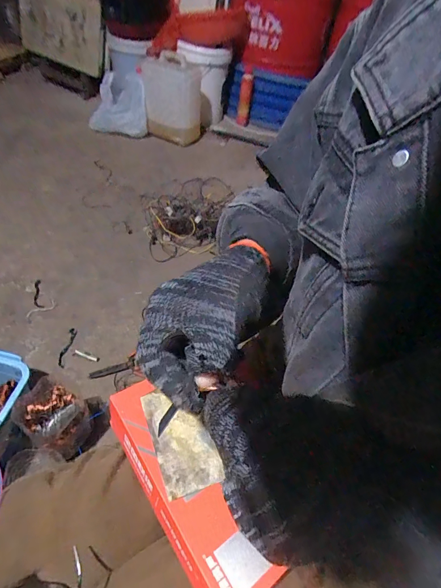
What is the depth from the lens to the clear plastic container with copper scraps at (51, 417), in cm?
67.4
